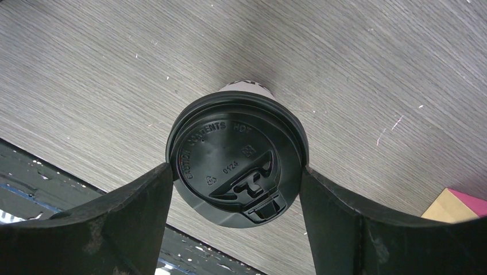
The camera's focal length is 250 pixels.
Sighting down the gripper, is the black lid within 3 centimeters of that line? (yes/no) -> Yes.
